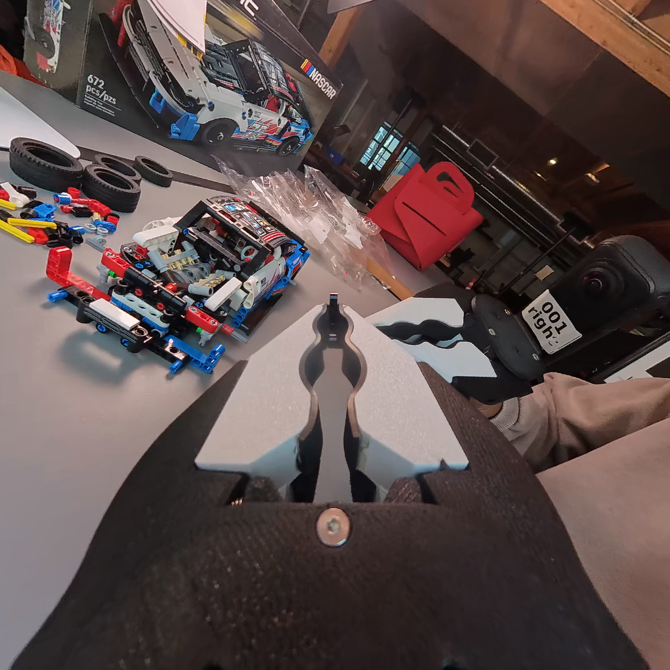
> how far away is the point at [387, 83] from the camera in this shot
Answer in m. Roughly is fine.
4.3 m.
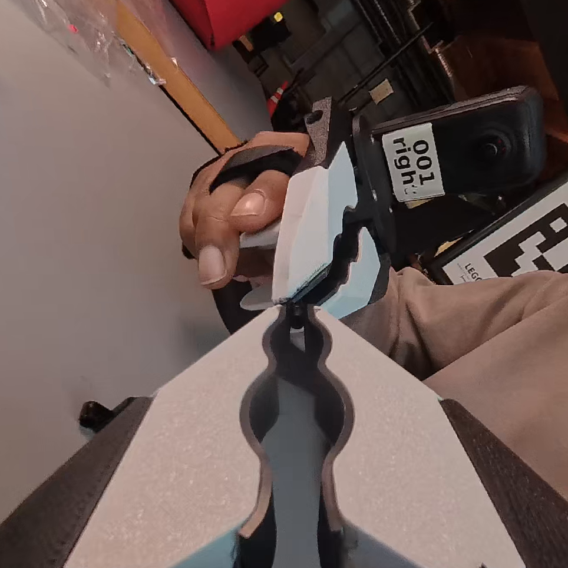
> how far away is the point at [346, 194] from the camera in this shot
Answer in m. Roughly is fine.
0.2 m.
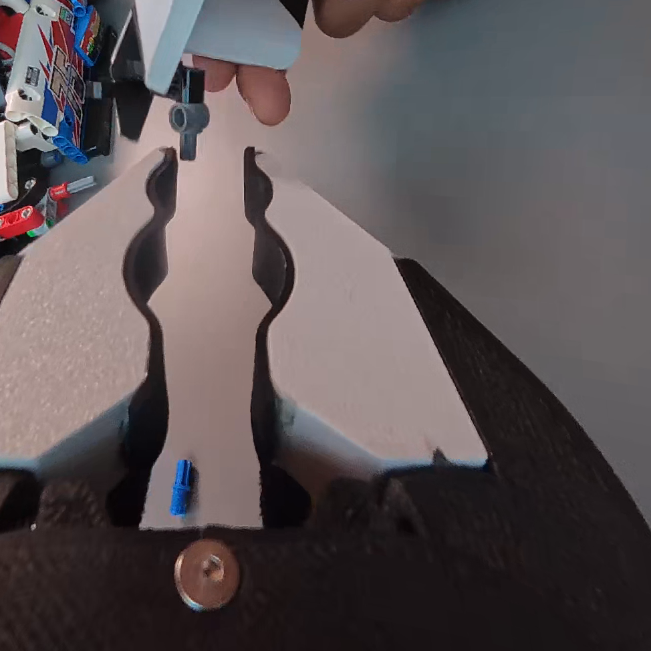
> how far away is the partly built lego car at [1, 64] from the camera in this shot
Answer in m. Roughly is fine.
0.2 m.
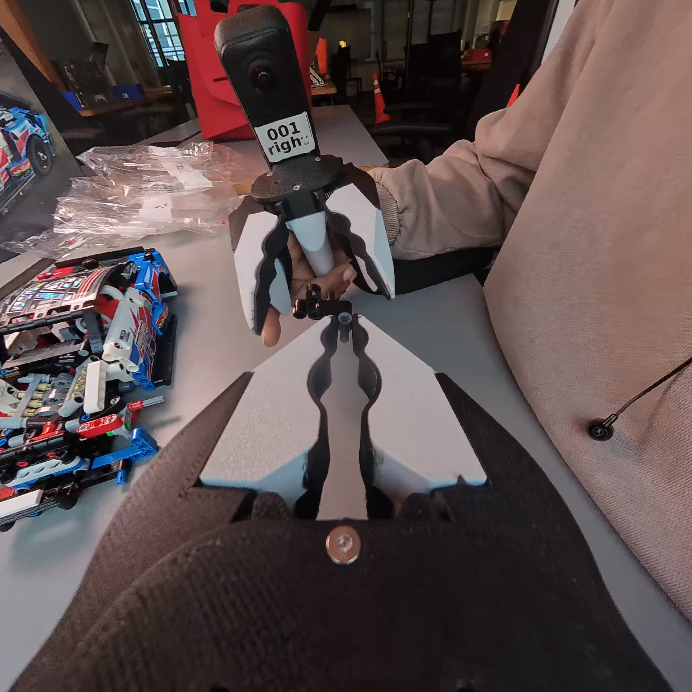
> how far away is the point at [523, 49] from the camera in this shot
Answer in m. Roughly is fine.
0.8 m.
